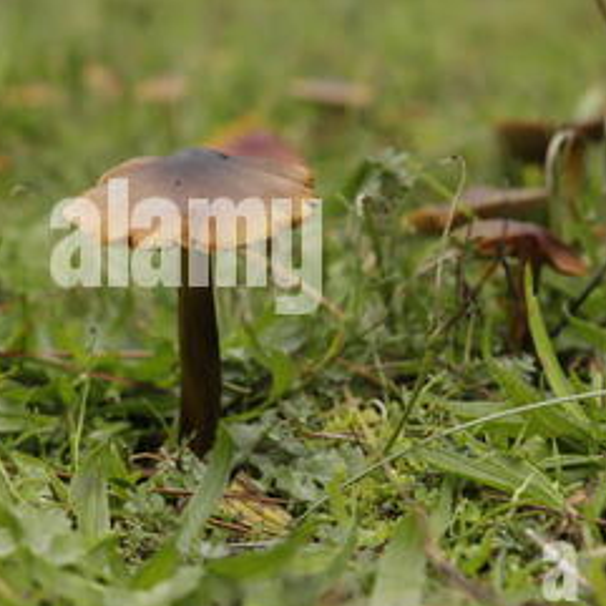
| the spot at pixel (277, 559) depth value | 0.334m |
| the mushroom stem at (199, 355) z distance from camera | 0.391m |
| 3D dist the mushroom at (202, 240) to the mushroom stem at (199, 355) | 0.052m |
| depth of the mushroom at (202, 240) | 0.346m |
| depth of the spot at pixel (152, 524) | 0.367m |
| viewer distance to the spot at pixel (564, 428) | 0.381m |
